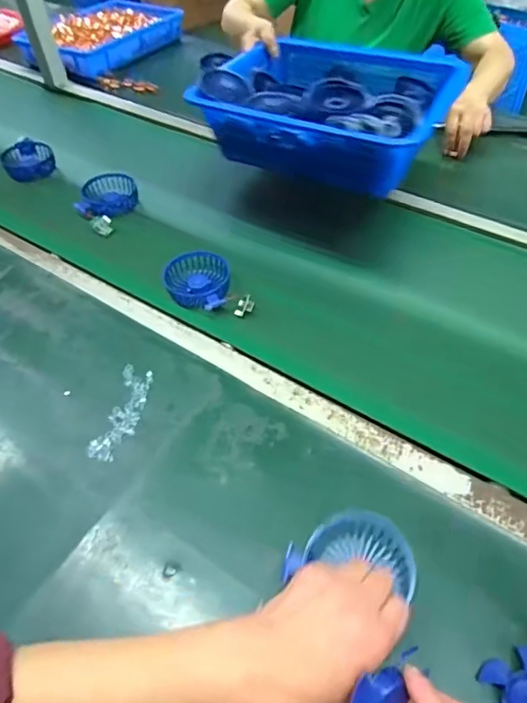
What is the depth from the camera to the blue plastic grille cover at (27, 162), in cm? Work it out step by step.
Opposite edges: (0, 160), (55, 160)
True size across the view ≈ 10.0 cm
Size in pixels = 55 - 0 = 55 px
Focal length ≈ 490 px
Distance from the camera = focal length * true size / size in pixels = 490 * 10.0 / 55 = 89.1 cm
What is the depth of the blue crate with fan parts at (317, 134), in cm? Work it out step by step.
Opposite edges: (184, 91), (440, 119)
True size across the view ≈ 41.9 cm
Size in pixels = sqrt((440 - 184)^2 + (119 - 91)^2) = 258 px
Distance from the camera = focal length * true size / size in pixels = 490 * 41.9 / 258 = 79.6 cm
